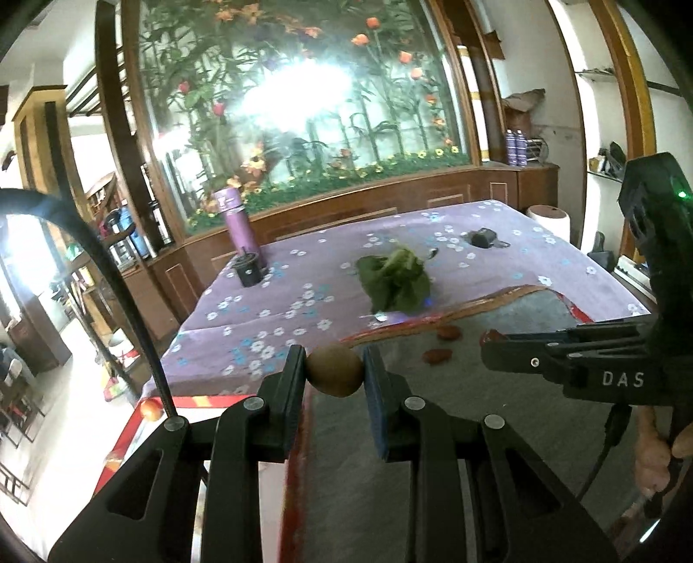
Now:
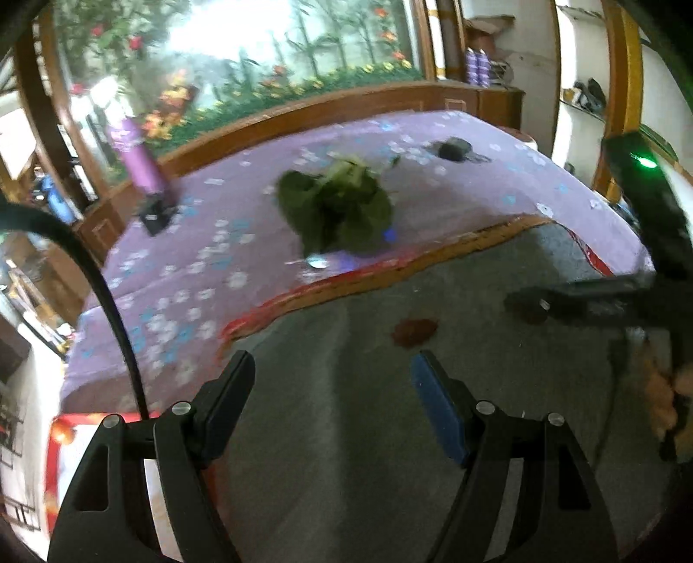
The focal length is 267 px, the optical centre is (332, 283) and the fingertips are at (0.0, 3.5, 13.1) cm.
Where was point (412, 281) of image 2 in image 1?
[439, 330]
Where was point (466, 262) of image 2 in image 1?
[476, 318]
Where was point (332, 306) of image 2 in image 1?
[390, 342]
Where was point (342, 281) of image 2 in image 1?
[395, 328]
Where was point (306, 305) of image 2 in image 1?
[373, 339]
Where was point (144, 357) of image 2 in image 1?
[244, 368]
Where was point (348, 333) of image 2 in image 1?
[397, 356]
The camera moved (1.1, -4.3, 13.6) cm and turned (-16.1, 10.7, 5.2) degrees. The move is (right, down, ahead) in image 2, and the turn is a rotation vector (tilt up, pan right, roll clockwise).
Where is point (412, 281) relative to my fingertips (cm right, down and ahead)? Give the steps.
Match in image 1: (439, 330)
Lens distortion: too large to triangulate
Depth by eye ≈ 21.6 cm
Right of the camera ≈ 6.7 cm
Down from the camera ≈ -0.2 cm
From the fingertips = (right, down, depth) − fingertips = (6.7, -0.2, 21.6) − (0.0, 3.5, 13.1) = (6.7, -3.7, 8.5) cm
Between the fingers? no
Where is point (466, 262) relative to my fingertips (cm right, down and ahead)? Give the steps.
Match in image 1: (476, 318)
Lens distortion: too large to triangulate
Depth by eye ≈ 21.7 cm
Right of the camera ≈ 11.9 cm
Down from the camera ≈ -1.9 cm
From the fingertips = (right, down, depth) − fingertips = (11.9, -1.9, 21.7) − (0.0, 3.5, 13.1) = (11.9, -5.4, 8.6) cm
Between the fingers? no
